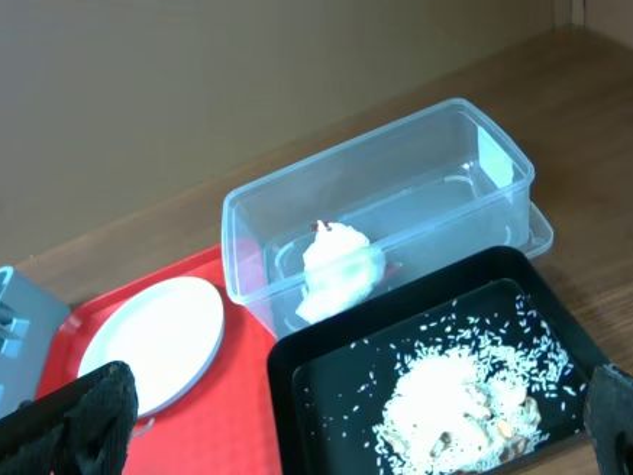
How far across, left or right, is the black tray @ (x=335, y=374) from the jaws? Reply in plain English. Answer: Measured sideways from the fingers, the position of the black tray @ (x=335, y=374) is 2.7 centimetres to the left.
What forward distance along the tool axis separates the fingertips from the black tray @ (x=335, y=374)? Reply in plain English. Answer: The black tray @ (x=335, y=374) lies ahead of the gripper tips, along the gripper axis, by 27.9 centimetres.
